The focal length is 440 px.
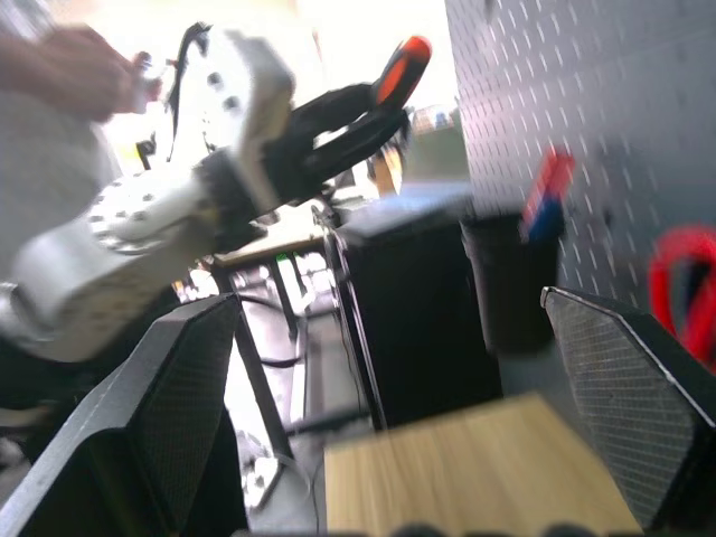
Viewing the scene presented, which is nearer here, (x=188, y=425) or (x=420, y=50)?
(x=188, y=425)

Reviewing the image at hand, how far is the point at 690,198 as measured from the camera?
24.8 cm

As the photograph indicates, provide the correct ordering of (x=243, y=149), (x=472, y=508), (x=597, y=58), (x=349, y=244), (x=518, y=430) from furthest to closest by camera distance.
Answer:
(x=349, y=244)
(x=518, y=430)
(x=472, y=508)
(x=597, y=58)
(x=243, y=149)

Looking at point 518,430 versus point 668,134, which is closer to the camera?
point 668,134

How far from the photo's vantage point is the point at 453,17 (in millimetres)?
545

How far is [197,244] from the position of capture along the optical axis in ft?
0.847

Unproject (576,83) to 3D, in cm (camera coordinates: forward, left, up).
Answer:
(32.8, -16.9, 14.0)

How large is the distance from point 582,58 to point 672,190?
0.124m

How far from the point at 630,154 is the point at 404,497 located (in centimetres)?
38.7

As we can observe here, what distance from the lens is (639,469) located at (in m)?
0.072

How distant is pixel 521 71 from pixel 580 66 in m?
0.089

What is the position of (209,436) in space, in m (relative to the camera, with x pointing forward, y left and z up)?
(0.084, 0.027, -0.032)

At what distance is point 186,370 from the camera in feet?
0.244

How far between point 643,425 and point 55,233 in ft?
0.887

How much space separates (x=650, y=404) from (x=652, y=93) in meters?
0.265

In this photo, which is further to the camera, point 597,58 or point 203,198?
point 597,58

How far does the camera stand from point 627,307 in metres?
0.083

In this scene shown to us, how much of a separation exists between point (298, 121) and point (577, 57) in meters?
0.221

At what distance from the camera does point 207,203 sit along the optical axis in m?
0.247

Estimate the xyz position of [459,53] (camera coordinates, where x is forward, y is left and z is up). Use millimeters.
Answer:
(548, -134, 270)

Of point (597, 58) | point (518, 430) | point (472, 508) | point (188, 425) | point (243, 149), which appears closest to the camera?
point (188, 425)

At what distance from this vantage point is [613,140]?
0.984 feet

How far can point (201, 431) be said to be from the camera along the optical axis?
0.263 ft
